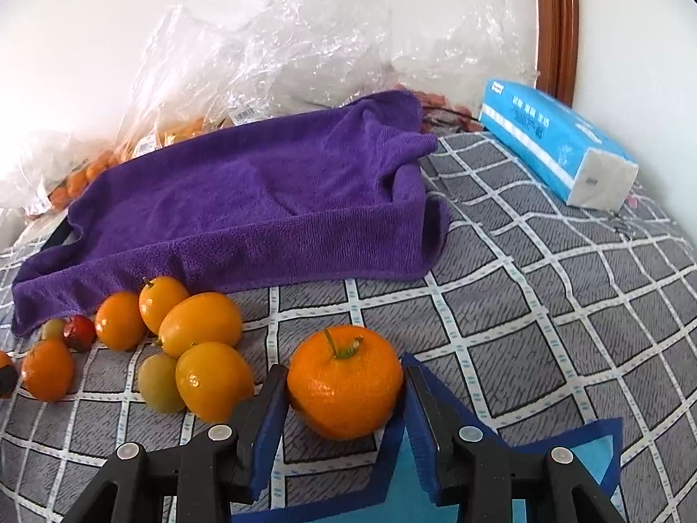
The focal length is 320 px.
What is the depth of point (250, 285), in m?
0.17
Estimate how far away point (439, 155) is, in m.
0.26
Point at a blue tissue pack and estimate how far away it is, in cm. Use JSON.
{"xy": [560, 150], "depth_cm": 18.2}
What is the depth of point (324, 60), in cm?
26.9
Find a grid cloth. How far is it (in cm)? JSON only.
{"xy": [570, 293], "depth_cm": 14.1}
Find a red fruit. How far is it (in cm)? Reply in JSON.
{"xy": [79, 333], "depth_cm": 14.7}
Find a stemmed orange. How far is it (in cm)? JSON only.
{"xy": [345, 388], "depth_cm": 9.5}
